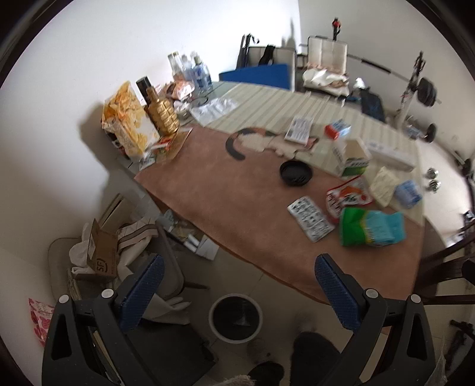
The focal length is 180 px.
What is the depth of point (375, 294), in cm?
6.3
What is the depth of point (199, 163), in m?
0.560
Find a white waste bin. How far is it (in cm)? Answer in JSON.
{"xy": [234, 317], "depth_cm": 86.7}
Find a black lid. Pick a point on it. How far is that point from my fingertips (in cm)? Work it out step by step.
Where the fingertips would meet: pixel (238, 247), depth ≈ 13.1 cm
Black lid: pixel (295, 173), depth ≈ 47.6 cm
Forward = object depth − fingertip depth = 47.6 − 13.1 = 34.5 cm
Right of the fingertips ≈ 15.2 cm
Down from the fingertips ≈ -10.5 cm
Straight-line distance = √(forward² + right² + down²) = √(34.5² + 15.2² + (-10.5)²) = 39.1 cm
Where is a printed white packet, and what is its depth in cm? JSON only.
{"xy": [310, 218], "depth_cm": 40.6}
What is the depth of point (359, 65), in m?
1.390
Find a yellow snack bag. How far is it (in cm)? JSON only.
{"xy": [127, 118], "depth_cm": 49.6}
